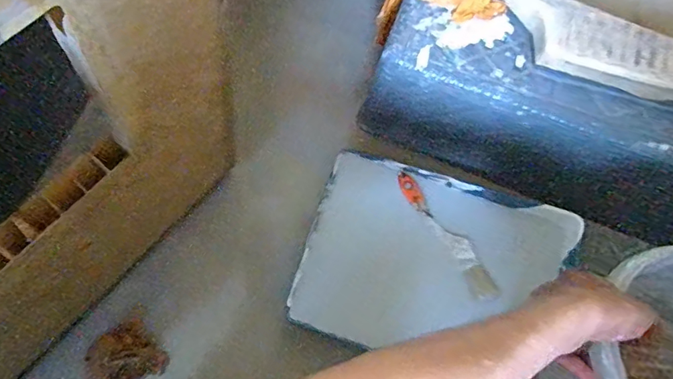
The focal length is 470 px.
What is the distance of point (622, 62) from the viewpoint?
2.027 ft

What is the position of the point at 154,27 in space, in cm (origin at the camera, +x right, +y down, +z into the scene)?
(-13.9, -12.3, 34.0)

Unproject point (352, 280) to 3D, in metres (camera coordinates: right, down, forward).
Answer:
(0.021, 0.136, 0.707)

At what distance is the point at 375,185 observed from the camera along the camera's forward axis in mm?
722

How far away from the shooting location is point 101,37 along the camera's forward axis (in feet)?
0.979

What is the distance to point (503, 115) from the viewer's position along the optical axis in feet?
2.187

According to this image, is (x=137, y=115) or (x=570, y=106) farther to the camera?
(x=570, y=106)

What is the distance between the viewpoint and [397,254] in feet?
2.355

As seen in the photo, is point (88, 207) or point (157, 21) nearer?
point (157, 21)

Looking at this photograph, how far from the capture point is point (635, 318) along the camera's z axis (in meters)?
0.401

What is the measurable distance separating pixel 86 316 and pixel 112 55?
1.452 ft

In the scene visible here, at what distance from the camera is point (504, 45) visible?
0.660 metres

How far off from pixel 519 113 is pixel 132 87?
1.644 feet

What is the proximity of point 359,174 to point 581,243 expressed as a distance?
1.072ft

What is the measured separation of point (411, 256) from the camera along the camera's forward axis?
71.7 cm

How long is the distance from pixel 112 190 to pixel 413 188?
44.2 cm

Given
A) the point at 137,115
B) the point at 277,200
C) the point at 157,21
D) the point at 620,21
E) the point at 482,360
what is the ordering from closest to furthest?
1. the point at 482,360
2. the point at 157,21
3. the point at 137,115
4. the point at 620,21
5. the point at 277,200

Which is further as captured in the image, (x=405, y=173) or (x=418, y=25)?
(x=405, y=173)

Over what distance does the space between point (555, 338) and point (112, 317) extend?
1.807 ft

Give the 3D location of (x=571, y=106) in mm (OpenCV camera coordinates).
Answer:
(297, -107, 647)

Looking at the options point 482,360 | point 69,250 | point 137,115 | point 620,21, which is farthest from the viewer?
point 620,21

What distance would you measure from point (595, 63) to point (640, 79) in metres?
0.057

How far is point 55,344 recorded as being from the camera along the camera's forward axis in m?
0.590
